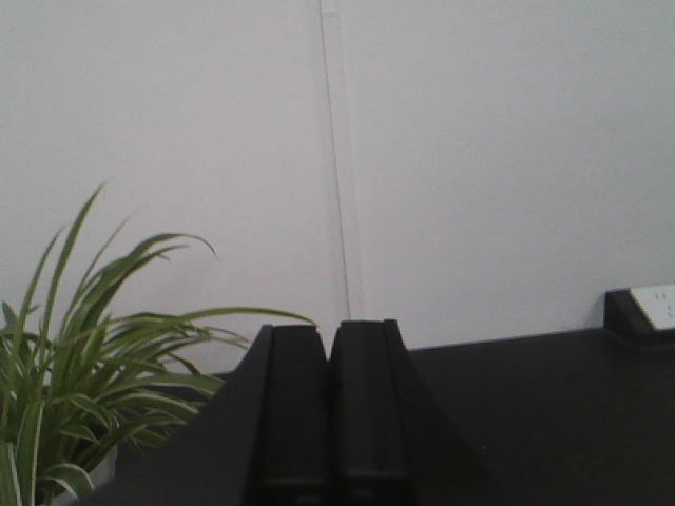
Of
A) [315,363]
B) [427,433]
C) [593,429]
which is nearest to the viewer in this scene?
[427,433]

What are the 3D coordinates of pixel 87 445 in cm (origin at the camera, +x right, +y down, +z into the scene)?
(-20.8, 18.8, 45.7)

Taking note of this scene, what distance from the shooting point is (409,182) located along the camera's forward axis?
2.729 feet

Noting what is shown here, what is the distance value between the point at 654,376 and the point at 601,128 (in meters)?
0.39

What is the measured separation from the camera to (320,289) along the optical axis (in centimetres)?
85.5

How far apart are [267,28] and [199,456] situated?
0.77 meters

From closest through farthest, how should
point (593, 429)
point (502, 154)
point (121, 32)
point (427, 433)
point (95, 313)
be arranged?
point (427, 433), point (95, 313), point (593, 429), point (121, 32), point (502, 154)

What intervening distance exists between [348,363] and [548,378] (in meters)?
0.77

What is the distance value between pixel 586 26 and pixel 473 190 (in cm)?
30.0

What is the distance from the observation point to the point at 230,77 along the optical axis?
771mm

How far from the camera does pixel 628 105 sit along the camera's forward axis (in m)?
0.84

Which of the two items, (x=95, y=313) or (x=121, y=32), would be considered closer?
(x=95, y=313)

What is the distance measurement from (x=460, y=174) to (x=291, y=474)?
802mm

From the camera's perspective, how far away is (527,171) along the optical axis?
0.85 metres

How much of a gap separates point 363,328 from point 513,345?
84.5cm

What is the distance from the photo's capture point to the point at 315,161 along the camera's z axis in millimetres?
809

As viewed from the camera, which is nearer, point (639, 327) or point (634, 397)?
point (634, 397)

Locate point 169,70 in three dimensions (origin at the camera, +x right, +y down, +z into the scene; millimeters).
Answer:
(-227, -233, 761)

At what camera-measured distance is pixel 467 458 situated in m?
0.07

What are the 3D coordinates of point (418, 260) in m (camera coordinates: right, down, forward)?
(0.153, 0.051, 0.863)

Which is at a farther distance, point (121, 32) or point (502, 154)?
point (502, 154)

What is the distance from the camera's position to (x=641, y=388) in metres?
0.72

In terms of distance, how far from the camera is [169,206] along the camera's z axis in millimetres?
801
